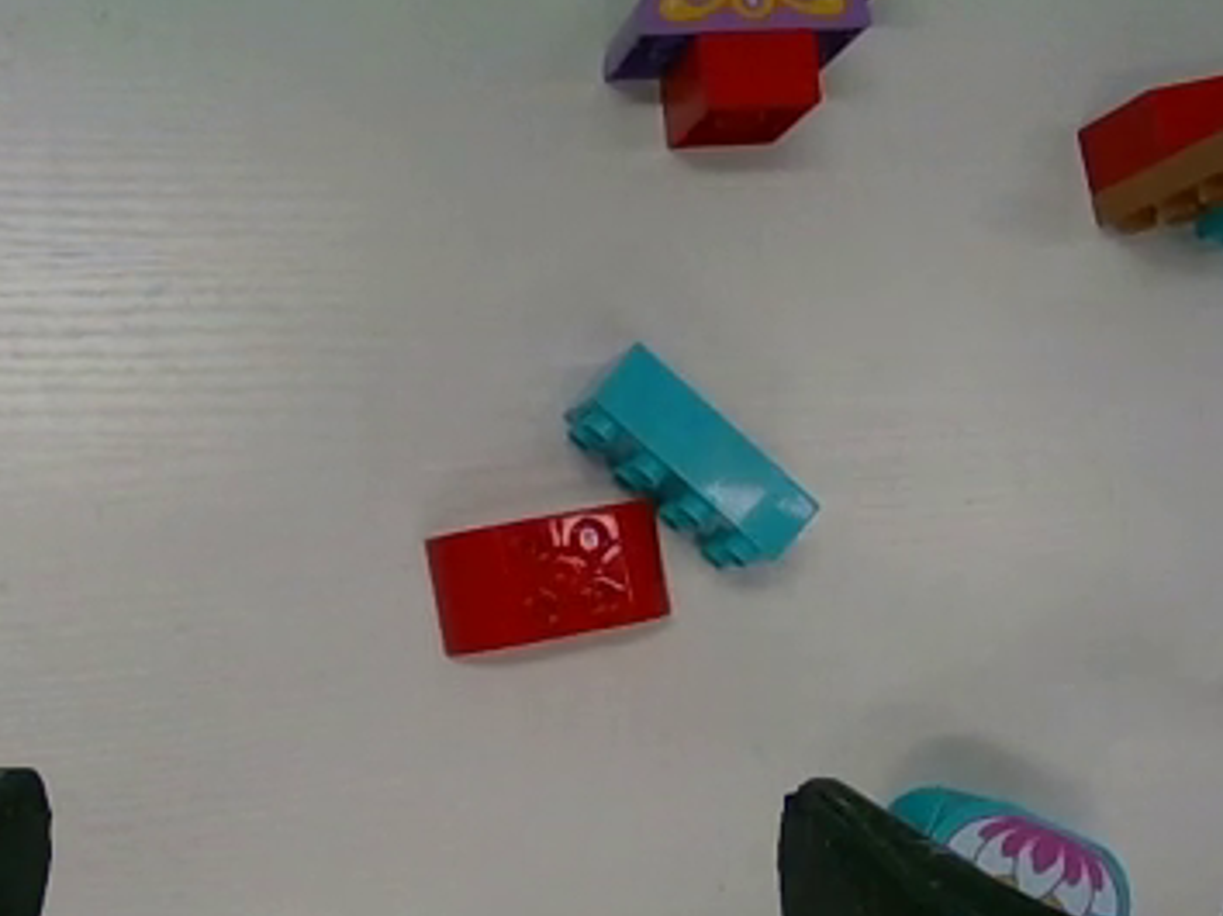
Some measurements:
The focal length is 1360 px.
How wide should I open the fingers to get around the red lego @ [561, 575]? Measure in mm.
About 31 millimetres across.
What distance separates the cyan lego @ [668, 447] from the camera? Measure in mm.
Around 337 millimetres.
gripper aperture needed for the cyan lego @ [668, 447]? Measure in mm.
I'd say 27 millimetres.
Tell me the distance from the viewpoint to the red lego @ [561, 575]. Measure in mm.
The camera is 345 millimetres from the red lego @ [561, 575].
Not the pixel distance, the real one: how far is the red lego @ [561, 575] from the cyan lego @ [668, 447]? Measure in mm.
Just about 42 millimetres.
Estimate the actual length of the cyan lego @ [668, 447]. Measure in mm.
63 millimetres, roughly.
